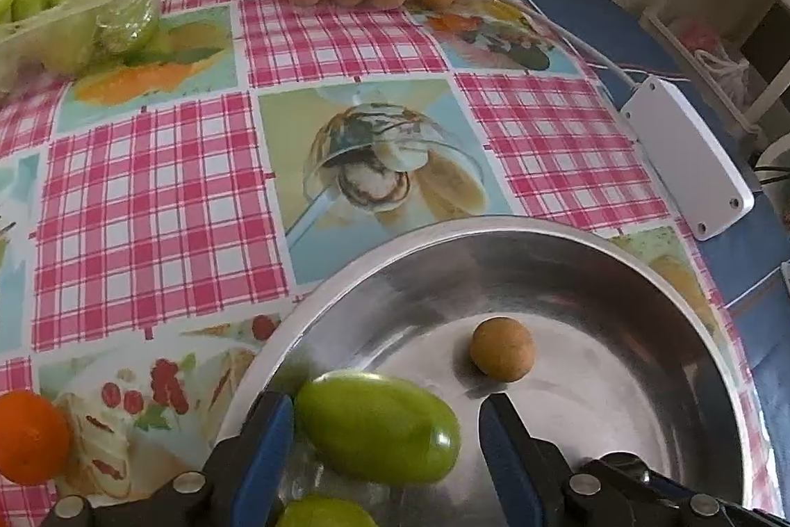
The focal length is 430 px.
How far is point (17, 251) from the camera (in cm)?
15.1
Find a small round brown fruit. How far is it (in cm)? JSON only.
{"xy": [504, 352], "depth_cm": 15.2}
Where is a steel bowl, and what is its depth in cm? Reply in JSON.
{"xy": [627, 374], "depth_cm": 17.6}
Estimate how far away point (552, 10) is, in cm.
32.3
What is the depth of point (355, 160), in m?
0.201
